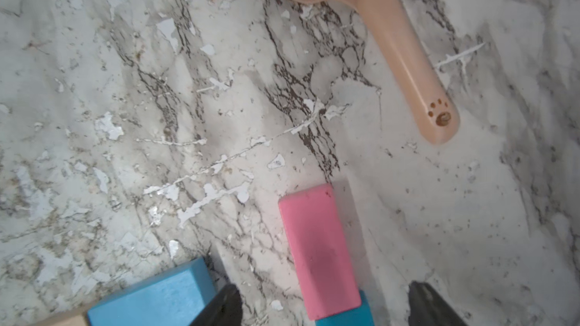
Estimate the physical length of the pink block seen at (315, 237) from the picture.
2.4 inches
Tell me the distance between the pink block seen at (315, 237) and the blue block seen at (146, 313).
3.7 inches
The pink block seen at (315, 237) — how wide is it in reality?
1.1 inches
